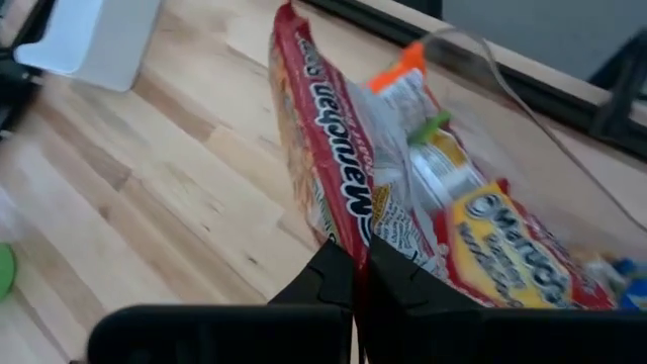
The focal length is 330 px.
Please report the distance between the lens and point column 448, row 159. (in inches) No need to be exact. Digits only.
10
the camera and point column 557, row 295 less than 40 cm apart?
Yes
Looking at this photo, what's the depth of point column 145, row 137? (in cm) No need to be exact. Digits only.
47
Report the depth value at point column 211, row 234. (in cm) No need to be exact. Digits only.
41
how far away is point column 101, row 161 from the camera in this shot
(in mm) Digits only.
491
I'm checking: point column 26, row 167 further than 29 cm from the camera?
Yes
